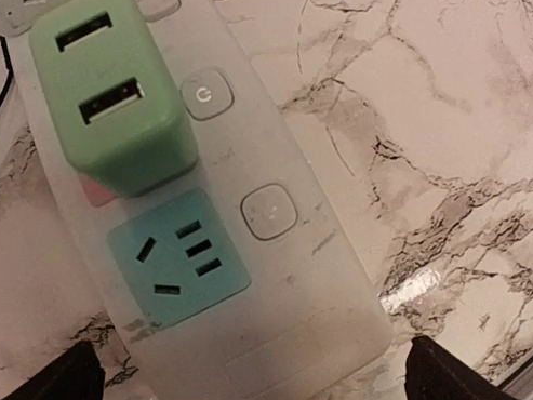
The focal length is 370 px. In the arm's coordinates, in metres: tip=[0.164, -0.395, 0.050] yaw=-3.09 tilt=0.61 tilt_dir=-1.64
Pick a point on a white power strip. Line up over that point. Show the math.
White power strip: at (254, 356)
Where the gripper would land: (251, 356)
Gap right in the picture ≈ 0.001 m
Gap up in the picture ≈ 0.000 m
Picture right, in the arm's axes = (cos(yaw), sin(yaw)) = (cos(-3.09), sin(-3.09)) = (-0.999, -0.052)
Picture up, in the arm's axes = (-sin(yaw), cos(yaw)) = (0.052, -0.999)
Move = gap right × picture right + gap up × picture up = 0.001 × (-0.999, -0.052) + 0.000 × (0.052, -0.999) = (-0.001, 0.000) m
Target = tip + move = (0.164, -0.395) + (-0.001, 0.000) = (0.163, -0.395) m
Length of the move = √((-0.001)² + 0.000²) = 0.001 m
Lined up to begin with (within 0.02 m)? 0.001 < 0.02, so yes
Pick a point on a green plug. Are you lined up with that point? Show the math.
Green plug: at (117, 108)
Where the gripper would land: (251, 356)
Gap right in the picture ≈ -0.028 m
Gap up in the picture ≈ 0.061 m
Picture right, in the arm's axes = (cos(yaw), sin(yaw)) = (cos(-3.09), sin(-3.09)) = (-0.999, -0.052)
Picture up, in the arm's axes = (-sin(yaw), cos(yaw)) = (0.052, -0.999)
Move = gap right × picture right + gap up × picture up = -0.028 × (-0.999, -0.052) + 0.061 × (0.052, -0.999) = (0.031, -0.059) m
Target = tip + move = (0.164, -0.395) + (0.031, -0.059) = (0.195, -0.454) m
Length of the move = √(0.031² + (-0.059)²) = 0.067 m
Lined up (within 0.02 m)? 0.067 ≥ 0.02, so no
